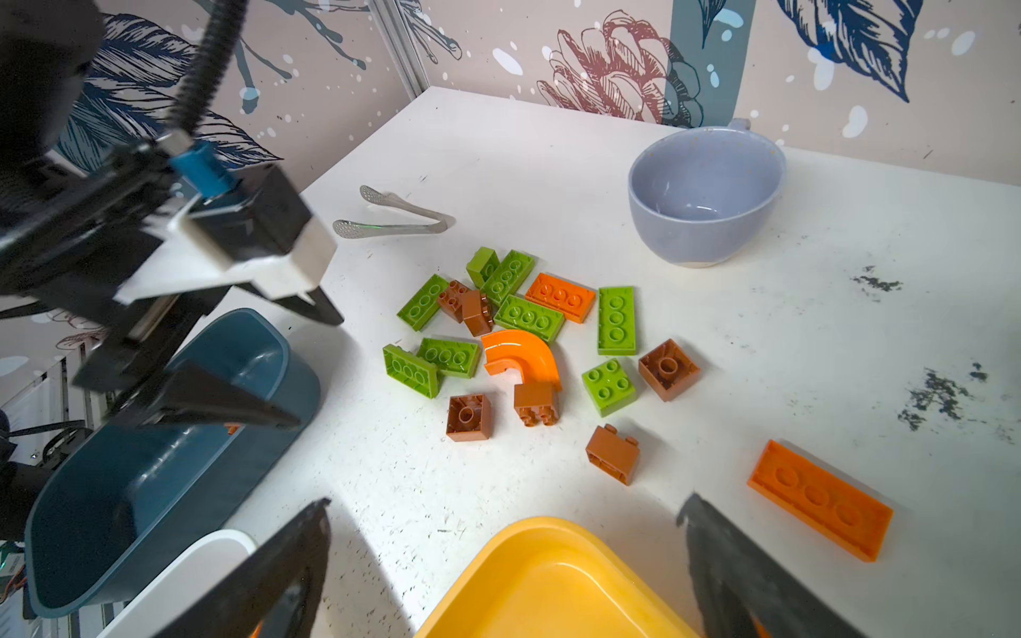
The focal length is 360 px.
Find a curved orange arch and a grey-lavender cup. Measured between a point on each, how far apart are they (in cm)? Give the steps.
Curved orange arch: pixel (516, 349), depth ≈ 33.6 cm
Grey-lavender cup: pixel (707, 178), depth ≈ 34.4 cm
Offset in the image plane ≈ 23.9 cm
Depth offset = 34.4 − 33.6 = 0.8 cm
Distance = √(offset in the image plane² + depth offset²) = √(23.9² + 0.8²) = 23.9 cm
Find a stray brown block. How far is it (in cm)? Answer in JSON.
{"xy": [611, 453], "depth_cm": 24.6}
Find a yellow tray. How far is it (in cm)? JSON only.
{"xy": [544, 583], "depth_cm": 23.8}
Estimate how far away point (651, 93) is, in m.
0.474
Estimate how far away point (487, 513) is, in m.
0.276
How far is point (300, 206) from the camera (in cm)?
16.1
